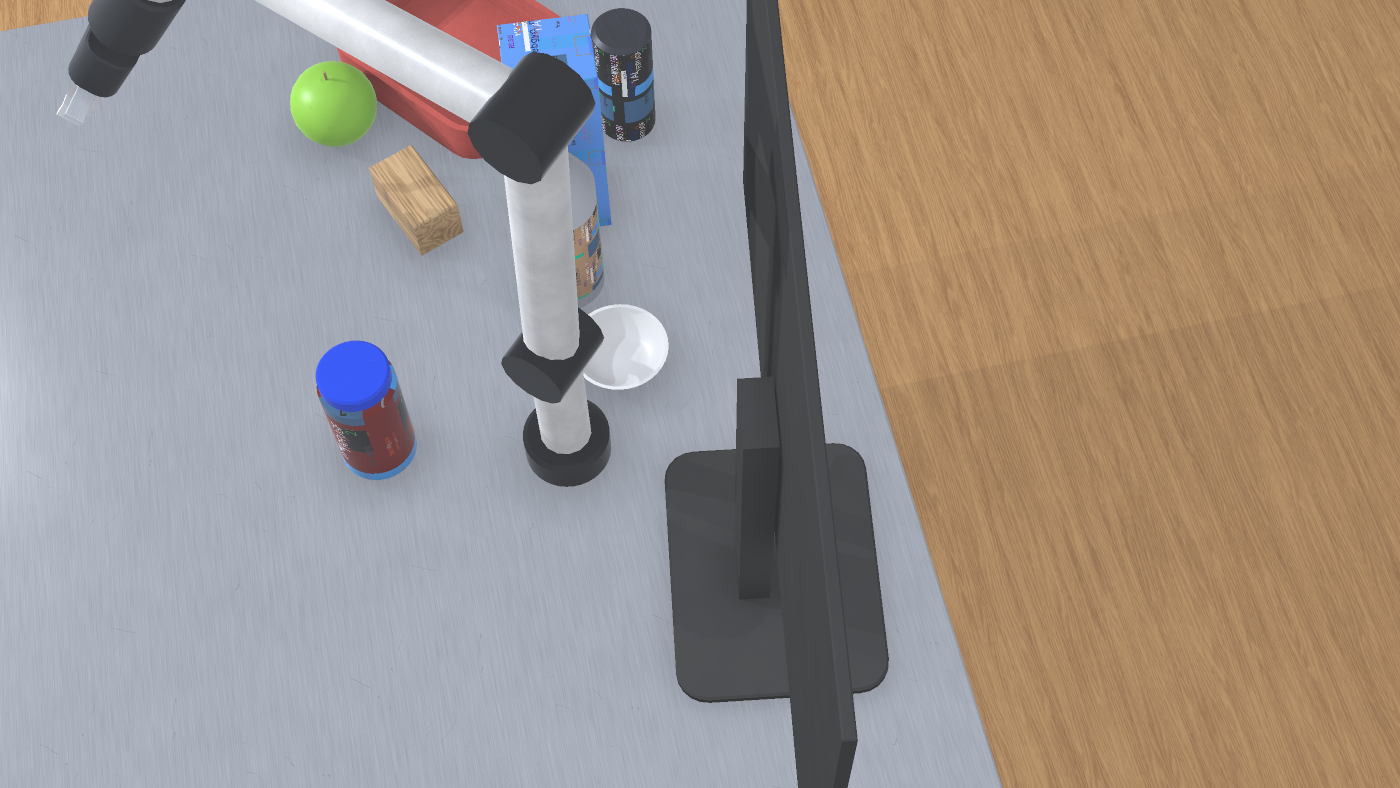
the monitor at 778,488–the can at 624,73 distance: 1.6 feet
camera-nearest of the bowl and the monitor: the monitor
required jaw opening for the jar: 0.2 feet
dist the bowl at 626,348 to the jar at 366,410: 0.9 feet
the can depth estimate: 5.3 feet
